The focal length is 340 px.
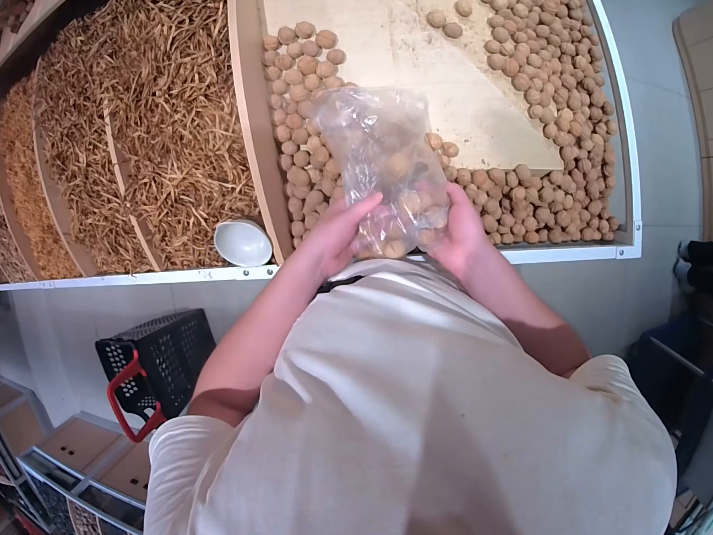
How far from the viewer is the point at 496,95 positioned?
0.506 meters

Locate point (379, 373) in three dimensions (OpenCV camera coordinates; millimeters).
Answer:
(20, 91, 281)

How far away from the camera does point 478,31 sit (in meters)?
0.477

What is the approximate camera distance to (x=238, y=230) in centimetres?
57.9

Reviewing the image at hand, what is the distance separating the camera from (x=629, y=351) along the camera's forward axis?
123.9 centimetres

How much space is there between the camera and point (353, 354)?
0.312 metres

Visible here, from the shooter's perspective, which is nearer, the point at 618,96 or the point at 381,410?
the point at 381,410

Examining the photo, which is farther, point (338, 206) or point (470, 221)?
point (338, 206)

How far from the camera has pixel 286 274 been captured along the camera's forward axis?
424 mm

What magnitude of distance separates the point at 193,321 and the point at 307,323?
1.280m

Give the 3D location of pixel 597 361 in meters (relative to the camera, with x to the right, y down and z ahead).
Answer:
(0.253, 0.098, 0.277)

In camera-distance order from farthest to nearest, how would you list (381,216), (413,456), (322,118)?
(322,118) → (381,216) → (413,456)

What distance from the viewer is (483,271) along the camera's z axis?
0.414 m

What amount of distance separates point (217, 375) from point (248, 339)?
0.065 meters

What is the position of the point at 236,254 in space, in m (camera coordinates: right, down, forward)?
(-0.223, -0.024, 0.598)

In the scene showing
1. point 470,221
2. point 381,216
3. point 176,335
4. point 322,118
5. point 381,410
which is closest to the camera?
point 381,410

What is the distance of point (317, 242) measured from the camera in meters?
0.428

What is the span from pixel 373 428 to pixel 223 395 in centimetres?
22.8

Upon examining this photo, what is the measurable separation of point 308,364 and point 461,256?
0.772 feet

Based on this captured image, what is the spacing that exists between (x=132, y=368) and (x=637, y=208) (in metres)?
1.448

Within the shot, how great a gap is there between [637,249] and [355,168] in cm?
58.8

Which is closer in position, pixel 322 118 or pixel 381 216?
pixel 381 216

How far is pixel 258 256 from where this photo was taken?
0.618 metres
